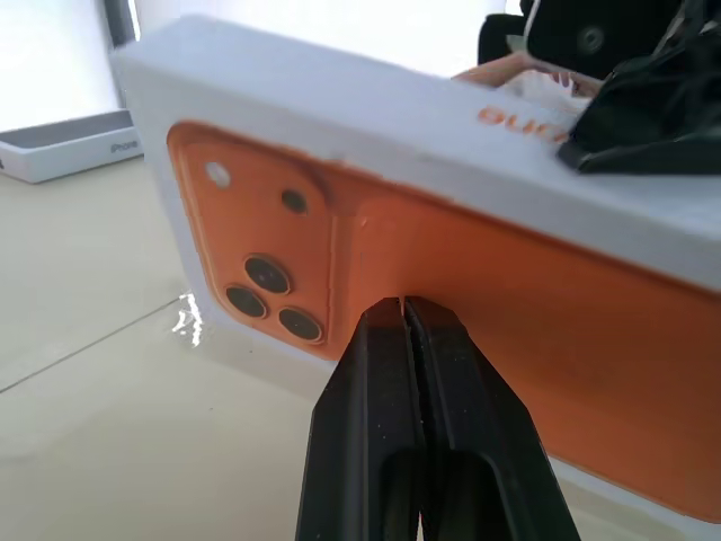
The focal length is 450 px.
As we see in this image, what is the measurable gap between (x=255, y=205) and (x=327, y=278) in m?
0.024

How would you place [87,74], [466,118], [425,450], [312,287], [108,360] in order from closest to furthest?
1. [425,450]
2. [466,118]
3. [312,287]
4. [108,360]
5. [87,74]

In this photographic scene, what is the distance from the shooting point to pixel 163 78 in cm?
9.1

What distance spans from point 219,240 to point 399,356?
69mm

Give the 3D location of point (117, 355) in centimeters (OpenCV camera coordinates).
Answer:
(-11.6, 4.0, 21.1)

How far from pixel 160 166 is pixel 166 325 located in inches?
5.64

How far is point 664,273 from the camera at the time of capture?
0.235ft

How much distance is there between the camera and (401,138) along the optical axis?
3.10 inches

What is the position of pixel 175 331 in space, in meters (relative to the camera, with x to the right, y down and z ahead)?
(-0.095, 0.031, 0.227)

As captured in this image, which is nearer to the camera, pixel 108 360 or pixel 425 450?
pixel 425 450

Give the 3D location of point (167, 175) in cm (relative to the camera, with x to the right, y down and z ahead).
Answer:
(-4.8, -2.4, 11.1)

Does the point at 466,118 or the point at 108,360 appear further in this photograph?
the point at 108,360

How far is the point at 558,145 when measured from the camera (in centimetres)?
7.7

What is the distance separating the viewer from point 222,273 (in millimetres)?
128

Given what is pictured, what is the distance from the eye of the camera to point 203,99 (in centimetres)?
9.1

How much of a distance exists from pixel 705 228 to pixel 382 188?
2.07 inches

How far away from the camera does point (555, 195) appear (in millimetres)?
73

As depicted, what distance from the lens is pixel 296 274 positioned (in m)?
0.114

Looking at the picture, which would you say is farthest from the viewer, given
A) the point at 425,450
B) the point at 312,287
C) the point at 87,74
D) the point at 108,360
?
the point at 87,74

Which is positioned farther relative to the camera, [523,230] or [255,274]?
[255,274]

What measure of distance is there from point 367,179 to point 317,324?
5.1cm

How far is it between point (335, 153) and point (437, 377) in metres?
0.046

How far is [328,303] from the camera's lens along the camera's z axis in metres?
0.115
